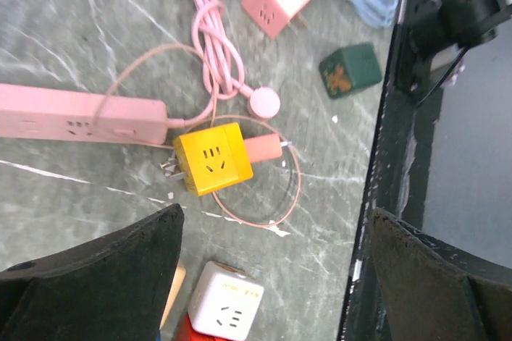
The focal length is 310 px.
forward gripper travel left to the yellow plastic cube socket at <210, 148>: 12.7 cm
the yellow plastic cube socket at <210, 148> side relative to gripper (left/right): left
